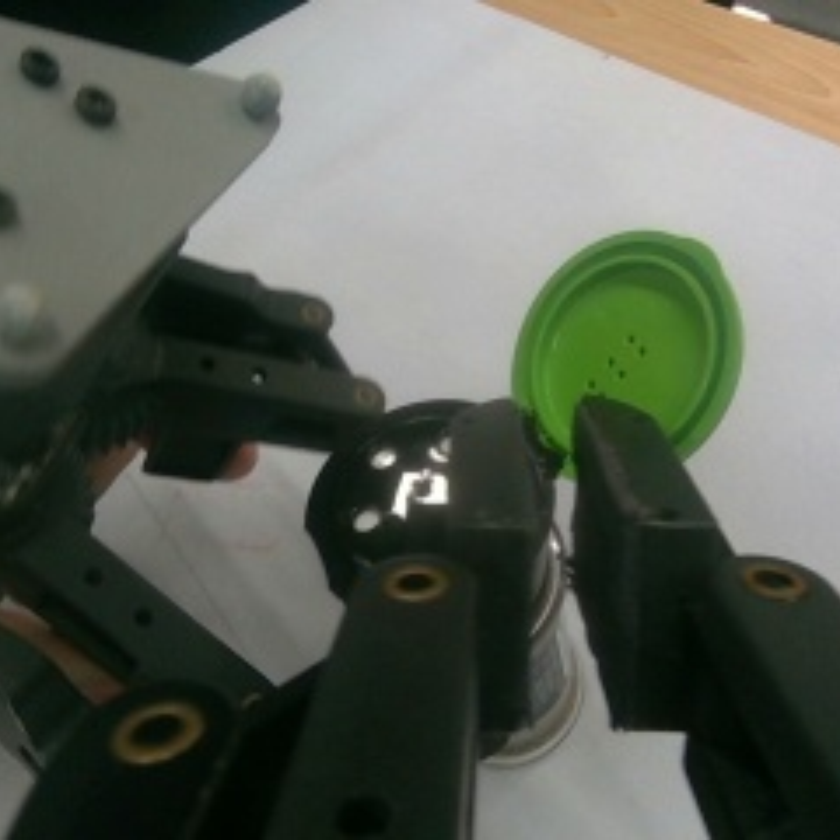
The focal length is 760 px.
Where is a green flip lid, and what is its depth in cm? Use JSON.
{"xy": [635, 344], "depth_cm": 12.1}
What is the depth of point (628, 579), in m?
0.090
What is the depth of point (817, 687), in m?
0.068
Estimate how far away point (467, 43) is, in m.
0.403
